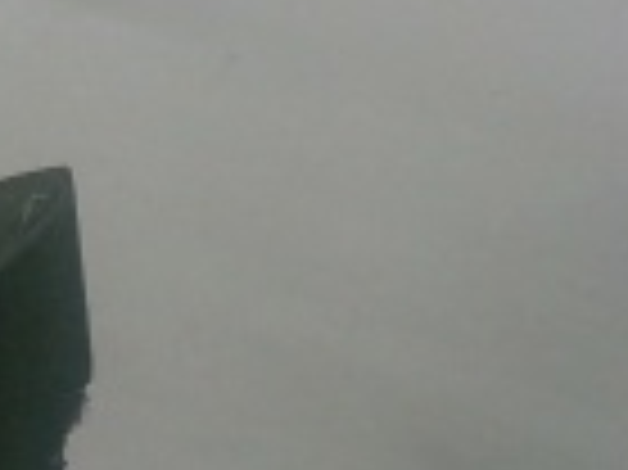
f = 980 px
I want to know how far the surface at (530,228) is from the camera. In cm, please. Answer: 16.4 centimetres.
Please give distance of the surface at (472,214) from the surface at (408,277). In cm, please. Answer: 1.6 centimetres.
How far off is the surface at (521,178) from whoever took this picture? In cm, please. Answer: 17.0 centimetres.
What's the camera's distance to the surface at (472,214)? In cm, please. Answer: 16.6 centimetres.
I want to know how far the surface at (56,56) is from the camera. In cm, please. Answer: 19.0 centimetres.
